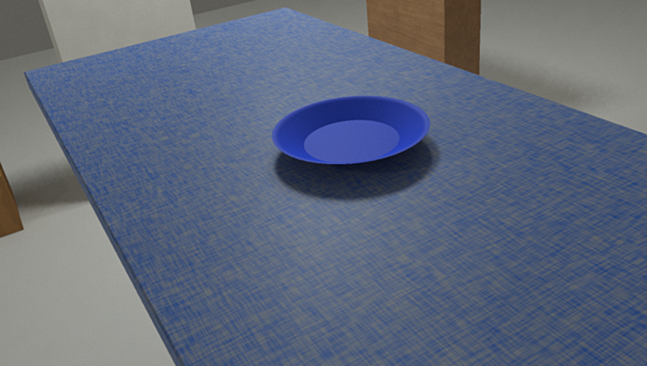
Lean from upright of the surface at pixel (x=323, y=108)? 60°
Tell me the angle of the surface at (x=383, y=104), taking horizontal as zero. 30°
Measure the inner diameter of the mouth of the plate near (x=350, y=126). 165 millimetres
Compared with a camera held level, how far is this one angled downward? 30°
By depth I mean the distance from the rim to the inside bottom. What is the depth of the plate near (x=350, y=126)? 17 millimetres
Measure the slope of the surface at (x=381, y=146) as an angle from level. 0°
